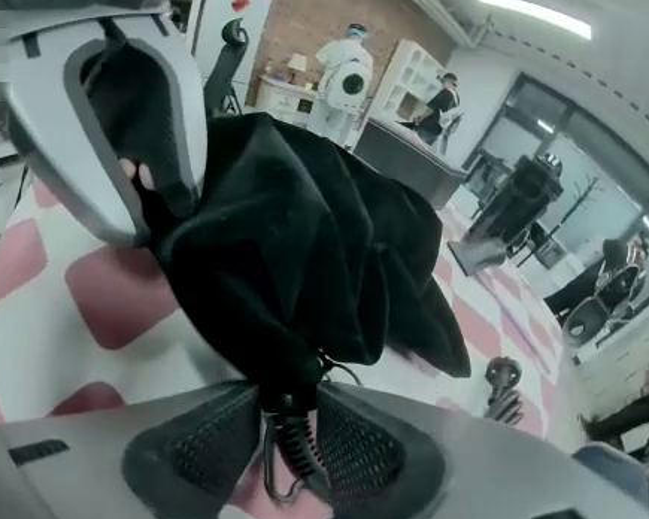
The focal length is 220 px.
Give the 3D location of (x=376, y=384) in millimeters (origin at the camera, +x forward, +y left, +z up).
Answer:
(141, -37, -84)

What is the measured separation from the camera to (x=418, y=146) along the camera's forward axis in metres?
0.383

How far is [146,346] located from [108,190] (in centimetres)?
8.7

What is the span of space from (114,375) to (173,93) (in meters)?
0.150

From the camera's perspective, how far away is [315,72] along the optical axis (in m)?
2.516

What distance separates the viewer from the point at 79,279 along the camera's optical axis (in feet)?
0.324

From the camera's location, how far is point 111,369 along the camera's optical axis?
0.080 metres

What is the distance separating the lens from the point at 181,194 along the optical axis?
0.331 ft

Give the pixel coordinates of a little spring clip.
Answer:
(293, 448)

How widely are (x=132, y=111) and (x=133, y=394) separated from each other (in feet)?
0.497

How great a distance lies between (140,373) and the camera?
87 mm

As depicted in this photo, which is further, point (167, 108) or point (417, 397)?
point (417, 397)

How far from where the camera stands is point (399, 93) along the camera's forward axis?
120.06 inches

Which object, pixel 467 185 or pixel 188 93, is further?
pixel 467 185

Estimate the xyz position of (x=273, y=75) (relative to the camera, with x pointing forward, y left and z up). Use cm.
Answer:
(231.2, 54.4, 227.9)

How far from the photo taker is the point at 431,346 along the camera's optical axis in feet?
0.496

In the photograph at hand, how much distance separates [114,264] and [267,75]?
3161 millimetres

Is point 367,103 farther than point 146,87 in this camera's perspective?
Yes
